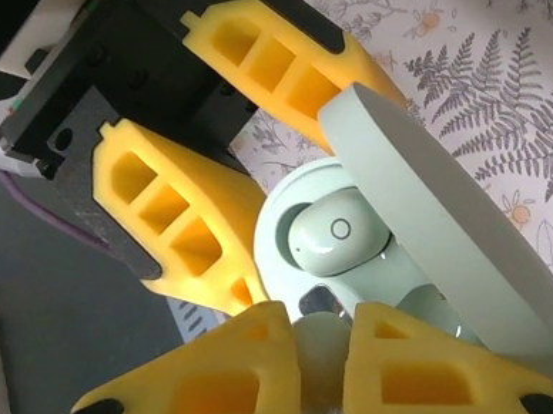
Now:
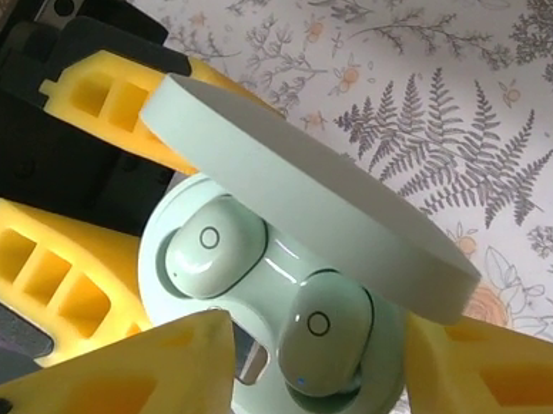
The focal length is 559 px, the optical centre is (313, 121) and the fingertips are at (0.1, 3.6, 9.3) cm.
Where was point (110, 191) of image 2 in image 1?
[204, 111]
